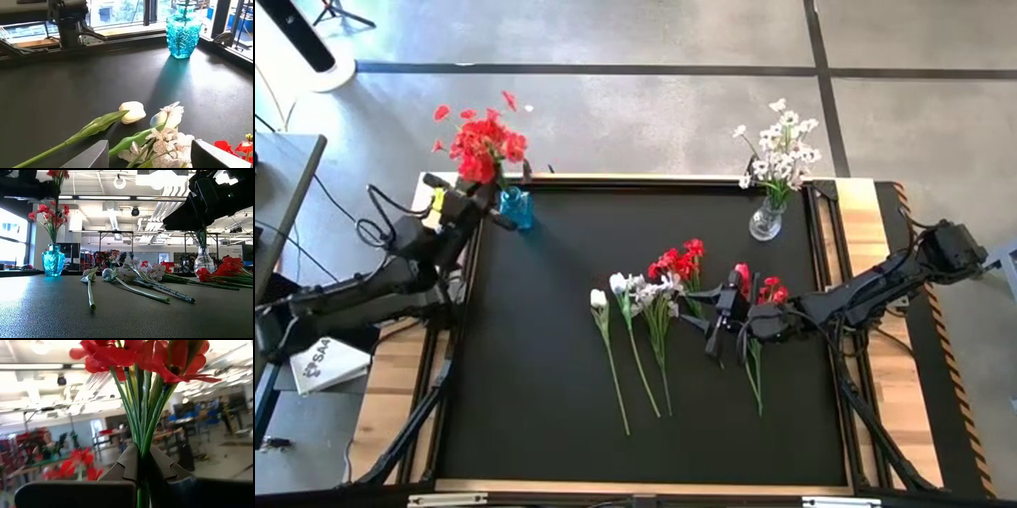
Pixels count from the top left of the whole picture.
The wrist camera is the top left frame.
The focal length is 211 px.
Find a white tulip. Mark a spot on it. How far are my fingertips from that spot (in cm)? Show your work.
Where the fingertips would meet: pixel (154, 148), depth ≈ 10.9 cm
White tulip: pixel (133, 112), depth ≈ 32.2 cm
Ahead = object depth - fingertip depth = 32.2 - 10.9 = 21.3 cm
Right of the fingertips ≈ -1.2 cm
Down from the fingertips ≈ -1.8 cm
Total distance = √(ahead² + right² + down²) = √(21.3² + (-1.2)² + (-1.8)²) = 21.4 cm
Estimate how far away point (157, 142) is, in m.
0.226
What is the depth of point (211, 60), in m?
0.531
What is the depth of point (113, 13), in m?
3.284
